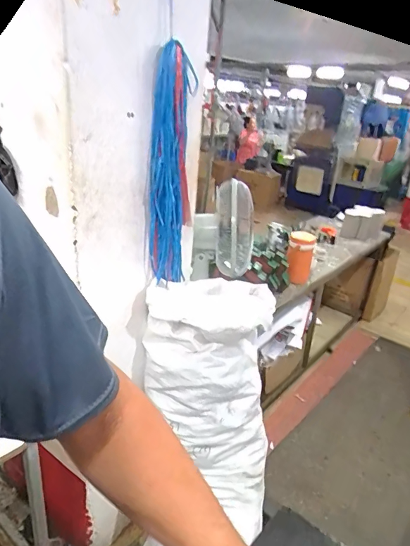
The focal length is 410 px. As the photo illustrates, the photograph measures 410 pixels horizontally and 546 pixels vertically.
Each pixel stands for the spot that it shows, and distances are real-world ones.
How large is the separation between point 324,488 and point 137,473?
1445 mm

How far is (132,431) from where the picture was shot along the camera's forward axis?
37.6 cm

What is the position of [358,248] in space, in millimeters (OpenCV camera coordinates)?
(966, -153, 2556)

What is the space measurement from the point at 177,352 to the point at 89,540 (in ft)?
2.656

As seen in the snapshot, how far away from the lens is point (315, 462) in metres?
1.657

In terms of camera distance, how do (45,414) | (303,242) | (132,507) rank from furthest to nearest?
(303,242), (132,507), (45,414)

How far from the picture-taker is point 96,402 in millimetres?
326

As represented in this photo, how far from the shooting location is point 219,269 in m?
1.538

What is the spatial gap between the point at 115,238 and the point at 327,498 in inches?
49.91

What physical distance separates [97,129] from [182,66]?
0.299 metres

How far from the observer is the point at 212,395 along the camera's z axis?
1180 millimetres

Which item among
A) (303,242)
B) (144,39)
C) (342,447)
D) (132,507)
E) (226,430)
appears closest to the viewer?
(132,507)

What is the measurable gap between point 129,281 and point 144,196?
0.780 ft

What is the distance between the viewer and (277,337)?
209.1cm

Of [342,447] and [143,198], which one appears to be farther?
[342,447]

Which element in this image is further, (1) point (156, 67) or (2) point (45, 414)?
(1) point (156, 67)

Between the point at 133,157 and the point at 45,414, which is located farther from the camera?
the point at 133,157

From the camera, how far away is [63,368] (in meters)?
0.295

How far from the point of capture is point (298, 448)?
5.559 feet

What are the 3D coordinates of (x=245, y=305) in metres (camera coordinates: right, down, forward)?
(0.122, 0.096, 1.217)

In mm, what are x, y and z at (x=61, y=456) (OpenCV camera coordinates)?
(-476, 611, 1345)

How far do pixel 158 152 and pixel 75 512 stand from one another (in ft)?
4.013

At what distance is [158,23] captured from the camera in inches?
38.32
